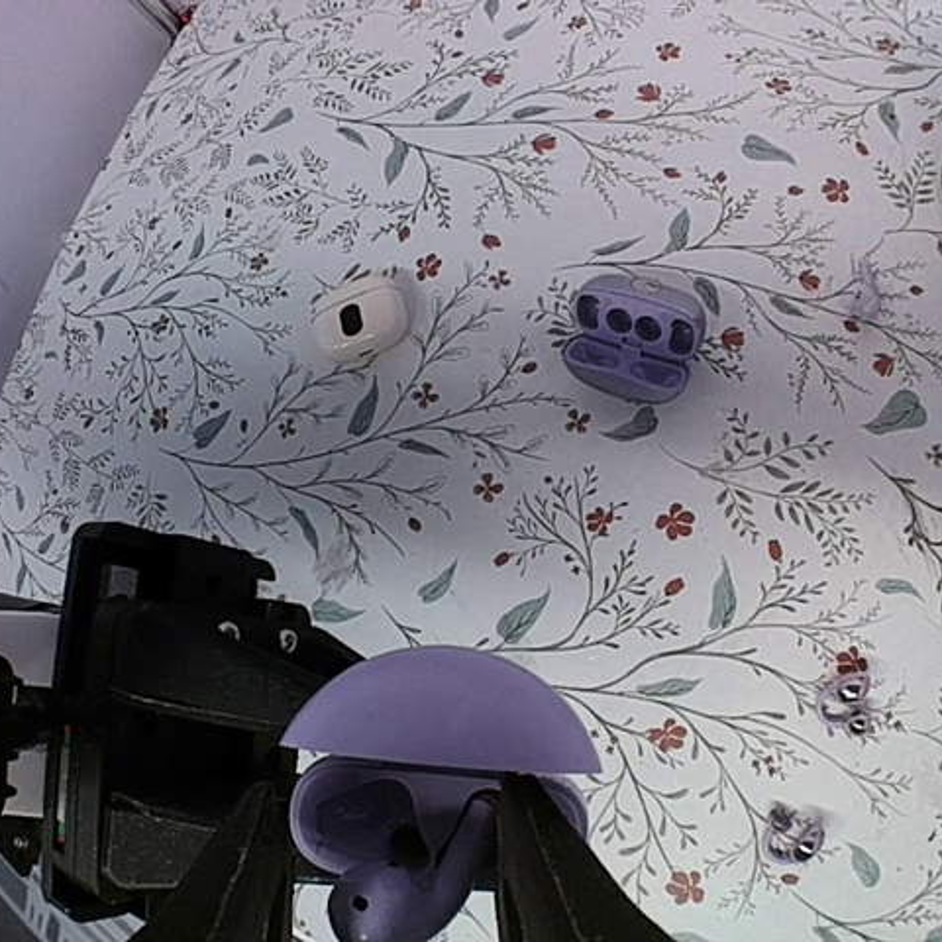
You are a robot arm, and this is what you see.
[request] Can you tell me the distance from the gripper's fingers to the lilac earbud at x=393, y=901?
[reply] 1.7 cm
